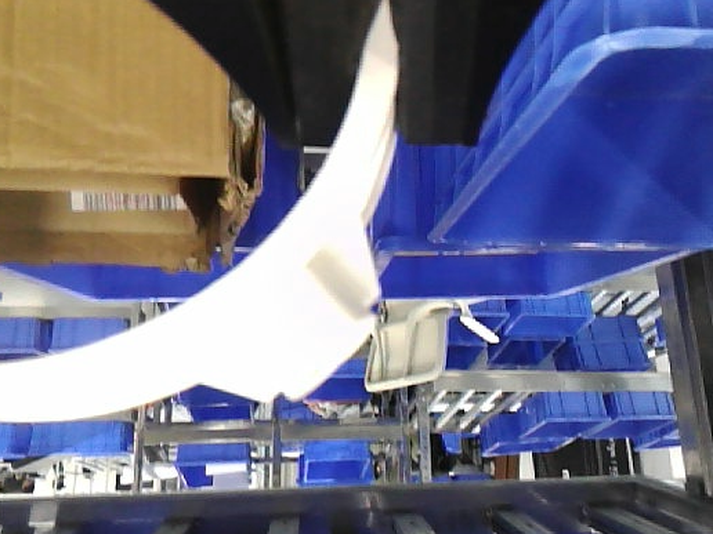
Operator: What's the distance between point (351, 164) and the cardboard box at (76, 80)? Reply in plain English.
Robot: I get 11.7 inches.
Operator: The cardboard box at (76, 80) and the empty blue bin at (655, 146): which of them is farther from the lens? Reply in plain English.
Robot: The empty blue bin is farther.
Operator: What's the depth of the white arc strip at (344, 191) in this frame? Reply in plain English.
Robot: Maybe 4.0 inches.
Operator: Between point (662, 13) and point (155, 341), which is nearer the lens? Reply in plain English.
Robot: It looks like point (155, 341) is nearer.
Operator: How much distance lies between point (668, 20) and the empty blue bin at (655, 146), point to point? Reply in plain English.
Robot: Straight line: 18.1 inches.
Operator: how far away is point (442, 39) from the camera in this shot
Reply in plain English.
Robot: 3.4 inches, roughly.
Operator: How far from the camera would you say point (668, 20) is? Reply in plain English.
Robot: Point (668, 20) sits about 10.5 inches away.
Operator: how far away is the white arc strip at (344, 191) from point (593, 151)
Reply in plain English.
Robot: They're about 25.2 inches apart.
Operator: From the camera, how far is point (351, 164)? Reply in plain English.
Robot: That's 4.0 inches.
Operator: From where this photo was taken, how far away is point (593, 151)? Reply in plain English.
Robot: Maybe 26.9 inches.
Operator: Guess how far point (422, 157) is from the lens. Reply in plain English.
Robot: That's 27.2 inches.
